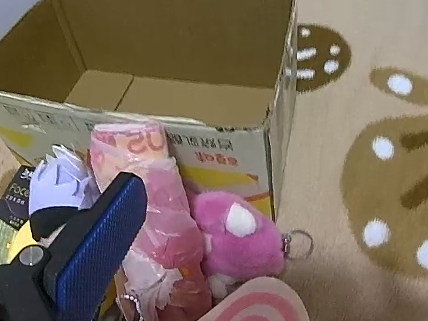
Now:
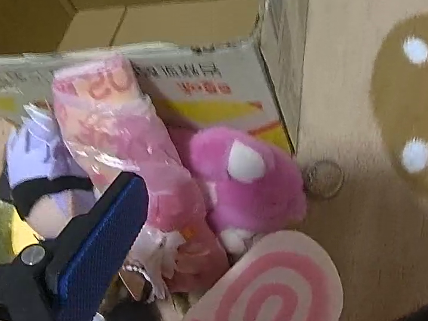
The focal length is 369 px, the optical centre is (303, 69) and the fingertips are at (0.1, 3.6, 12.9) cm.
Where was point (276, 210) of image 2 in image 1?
[259, 262]
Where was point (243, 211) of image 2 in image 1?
[231, 261]
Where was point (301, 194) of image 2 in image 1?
[280, 252]
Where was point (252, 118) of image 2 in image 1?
[247, 188]
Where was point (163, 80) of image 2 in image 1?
[185, 147]
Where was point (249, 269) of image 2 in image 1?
[236, 303]
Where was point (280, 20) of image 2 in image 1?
[280, 113]
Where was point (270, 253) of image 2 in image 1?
[255, 292]
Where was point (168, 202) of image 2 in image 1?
[175, 243]
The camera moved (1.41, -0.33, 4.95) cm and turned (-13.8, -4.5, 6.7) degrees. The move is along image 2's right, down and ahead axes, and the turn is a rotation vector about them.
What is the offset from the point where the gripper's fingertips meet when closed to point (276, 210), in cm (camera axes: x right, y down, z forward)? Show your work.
In image 1: (259, 262)
Lens distortion: too large to triangulate
Depth by eye ≈ 16.7 cm
Right of the camera ≈ -1.3 cm
Down from the camera ≈ 6.8 cm
Offset = (right, down, depth) - fingertips = (-1.3, 6.8, 16.7) - (0.1, 3.6, 12.9) = (-1.4, 3.2, 3.8) cm
If I closed now, would that point be between the fingertips? no
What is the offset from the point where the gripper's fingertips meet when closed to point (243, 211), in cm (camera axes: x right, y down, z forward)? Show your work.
In image 1: (231, 261)
Lens distortion: too large to triangulate
Depth by eye ≈ 16.7 cm
Right of the camera ≈ -2.9 cm
Down from the camera ≈ 6.9 cm
Offset = (right, down, depth) - fingertips = (-2.9, 6.9, 16.7) - (0.1, 3.6, 12.9) = (-3.0, 3.3, 3.8) cm
If I closed now, would that point be between the fingertips? no
